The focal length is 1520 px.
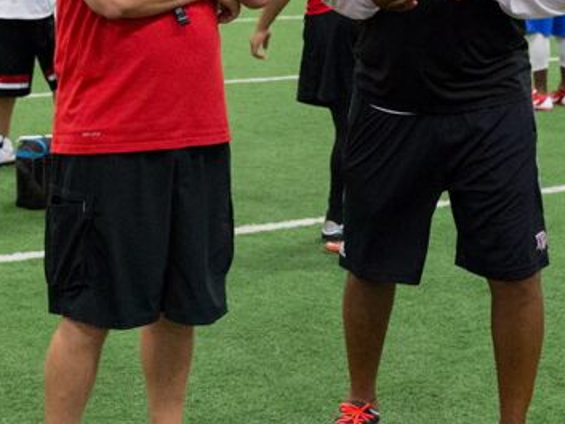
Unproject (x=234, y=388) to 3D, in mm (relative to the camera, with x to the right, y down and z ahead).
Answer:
(-169, 619, 5395)

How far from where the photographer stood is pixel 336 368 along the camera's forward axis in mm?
5597

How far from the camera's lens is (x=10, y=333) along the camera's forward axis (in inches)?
235

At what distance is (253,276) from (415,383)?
5.12ft

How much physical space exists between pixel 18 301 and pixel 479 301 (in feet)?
6.34

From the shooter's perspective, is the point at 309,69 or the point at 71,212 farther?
the point at 309,69

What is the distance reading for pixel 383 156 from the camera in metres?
4.49

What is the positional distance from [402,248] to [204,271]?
673 millimetres

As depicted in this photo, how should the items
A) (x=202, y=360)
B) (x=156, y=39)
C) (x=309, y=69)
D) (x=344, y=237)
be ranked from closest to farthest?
1. (x=156, y=39)
2. (x=344, y=237)
3. (x=202, y=360)
4. (x=309, y=69)

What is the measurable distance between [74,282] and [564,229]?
4046 mm

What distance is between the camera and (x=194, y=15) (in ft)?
13.3

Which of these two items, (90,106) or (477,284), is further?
(477,284)

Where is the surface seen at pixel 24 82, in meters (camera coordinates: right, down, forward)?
(-1.53, -0.77, 8.99)

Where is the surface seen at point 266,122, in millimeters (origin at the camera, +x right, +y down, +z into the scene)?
(-114, -637, 10762)

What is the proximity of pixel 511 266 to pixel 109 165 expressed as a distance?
1216 millimetres

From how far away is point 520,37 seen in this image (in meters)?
4.53

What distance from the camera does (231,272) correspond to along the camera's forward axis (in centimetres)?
688

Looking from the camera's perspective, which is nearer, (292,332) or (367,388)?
(367,388)

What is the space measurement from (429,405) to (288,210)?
306 centimetres

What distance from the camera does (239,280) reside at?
22.2ft

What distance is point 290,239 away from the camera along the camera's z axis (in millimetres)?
7526

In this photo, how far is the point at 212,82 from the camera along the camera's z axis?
4115 mm

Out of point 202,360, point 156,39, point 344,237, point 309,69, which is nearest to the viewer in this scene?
point 156,39
